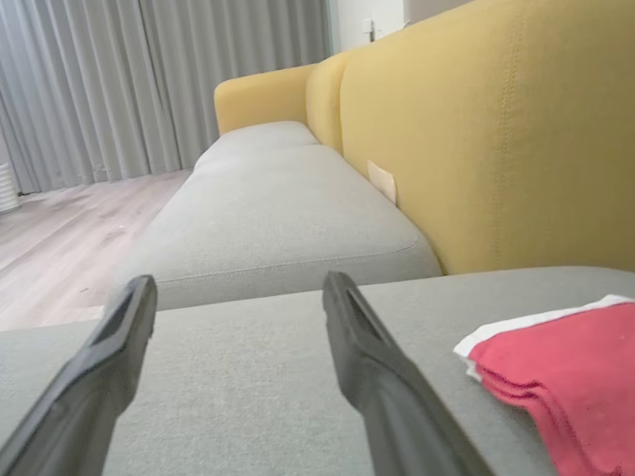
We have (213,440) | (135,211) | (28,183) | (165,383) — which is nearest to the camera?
(213,440)

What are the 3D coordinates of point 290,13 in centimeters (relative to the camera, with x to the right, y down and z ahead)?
(-22.5, -181.8, 343.7)

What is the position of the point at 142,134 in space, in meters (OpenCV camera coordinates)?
(-1.563, -0.936, 3.548)

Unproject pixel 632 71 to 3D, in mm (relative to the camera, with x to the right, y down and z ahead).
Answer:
(352, -188, 538)

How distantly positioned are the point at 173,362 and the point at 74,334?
0.518ft

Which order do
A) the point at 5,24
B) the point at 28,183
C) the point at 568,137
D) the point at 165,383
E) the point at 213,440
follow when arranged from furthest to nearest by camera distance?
the point at 28,183, the point at 5,24, the point at 568,137, the point at 165,383, the point at 213,440

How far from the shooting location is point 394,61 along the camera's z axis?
0.924 meters

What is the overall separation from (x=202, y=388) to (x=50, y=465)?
0.274 m

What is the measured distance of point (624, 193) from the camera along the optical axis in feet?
1.923

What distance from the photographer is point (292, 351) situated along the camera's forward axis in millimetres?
351

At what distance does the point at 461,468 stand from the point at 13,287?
190.4 centimetres

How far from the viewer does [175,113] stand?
3.541 m

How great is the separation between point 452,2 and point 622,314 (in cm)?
130.5

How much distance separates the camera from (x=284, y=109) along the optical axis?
9.138 feet

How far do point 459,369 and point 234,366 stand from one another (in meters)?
0.171

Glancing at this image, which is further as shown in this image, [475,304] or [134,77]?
[134,77]

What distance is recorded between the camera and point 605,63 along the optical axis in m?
0.533

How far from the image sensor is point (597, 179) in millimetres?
577

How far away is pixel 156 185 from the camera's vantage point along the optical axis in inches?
124.01

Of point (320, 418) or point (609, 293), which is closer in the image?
point (320, 418)

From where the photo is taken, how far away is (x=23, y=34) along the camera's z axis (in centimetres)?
314.0

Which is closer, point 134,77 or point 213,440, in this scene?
point 213,440

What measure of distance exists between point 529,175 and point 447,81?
0.188 meters
